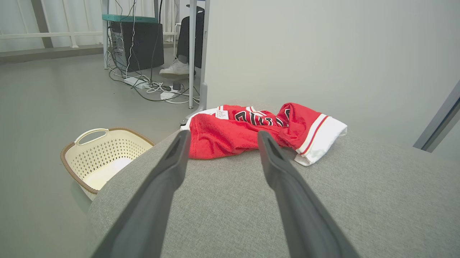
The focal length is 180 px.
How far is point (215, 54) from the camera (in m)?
0.910
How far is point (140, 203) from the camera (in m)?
0.063
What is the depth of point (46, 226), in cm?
53.0
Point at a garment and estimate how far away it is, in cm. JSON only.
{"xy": [306, 131], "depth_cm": 29.3}
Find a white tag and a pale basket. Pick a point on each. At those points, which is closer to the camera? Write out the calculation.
White tag: at (221, 113), depth ~ 36.5 cm
Pale basket: at (95, 158), depth ~ 65.7 cm
Depths: 36.5 < 65.7
Answer: white tag
